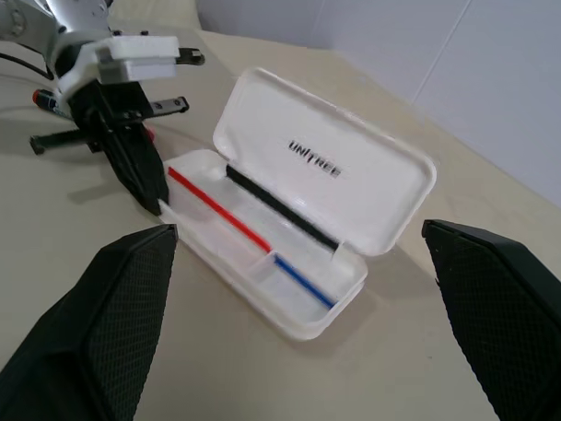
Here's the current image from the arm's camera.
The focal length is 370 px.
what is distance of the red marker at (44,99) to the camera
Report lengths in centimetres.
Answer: 33.2
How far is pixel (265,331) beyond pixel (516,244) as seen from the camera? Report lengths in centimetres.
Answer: 16.8
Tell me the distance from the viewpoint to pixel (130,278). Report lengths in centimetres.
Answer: 7.1
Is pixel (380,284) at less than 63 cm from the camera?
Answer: Yes
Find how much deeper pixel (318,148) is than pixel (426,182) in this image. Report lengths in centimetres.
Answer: 4.5
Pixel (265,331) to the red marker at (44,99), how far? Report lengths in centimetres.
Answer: 29.3
